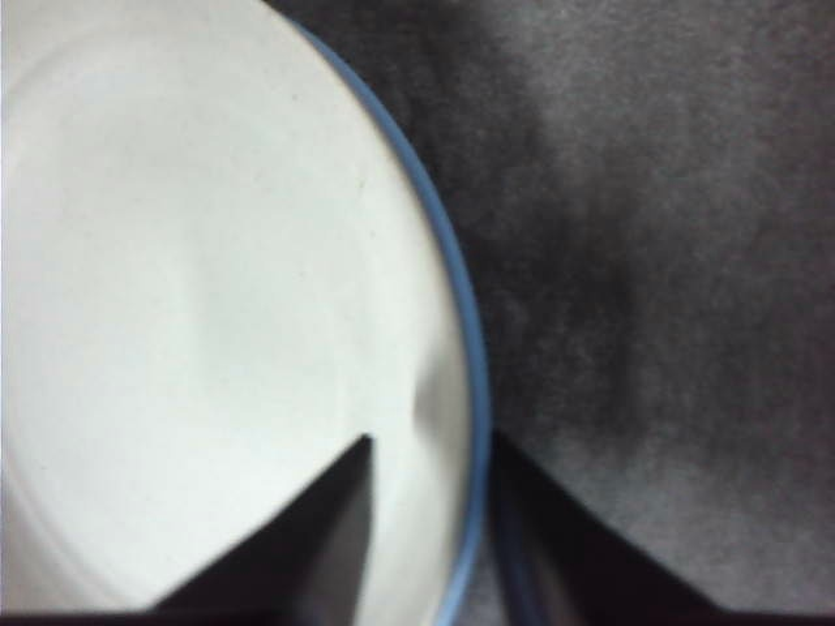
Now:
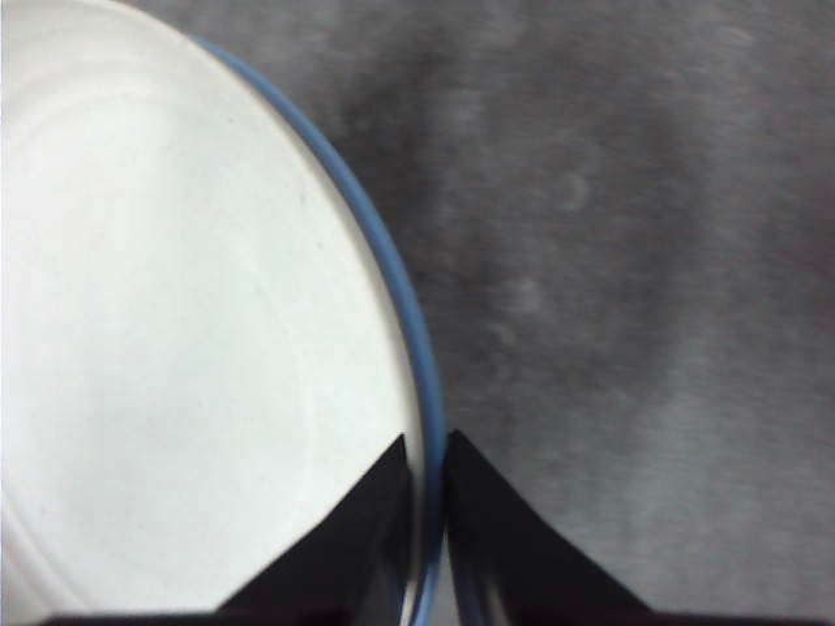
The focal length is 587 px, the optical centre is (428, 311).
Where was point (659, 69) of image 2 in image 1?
out of view
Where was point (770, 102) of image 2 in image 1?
out of view
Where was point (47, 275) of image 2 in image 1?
out of view
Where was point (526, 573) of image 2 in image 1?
on the gripper
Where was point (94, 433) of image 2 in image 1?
out of view
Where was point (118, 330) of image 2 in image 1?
out of view
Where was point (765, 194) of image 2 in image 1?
out of view
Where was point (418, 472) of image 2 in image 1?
on the gripper
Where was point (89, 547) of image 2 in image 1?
out of view
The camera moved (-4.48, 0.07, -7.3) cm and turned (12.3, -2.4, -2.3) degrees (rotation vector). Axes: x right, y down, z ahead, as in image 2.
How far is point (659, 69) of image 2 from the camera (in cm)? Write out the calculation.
Match in image 1: out of view, so can't triangulate
Depth ≈ 21.5 cm
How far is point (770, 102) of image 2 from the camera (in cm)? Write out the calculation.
Match in image 1: out of view, so can't triangulate
Depth ≈ 19.6 cm
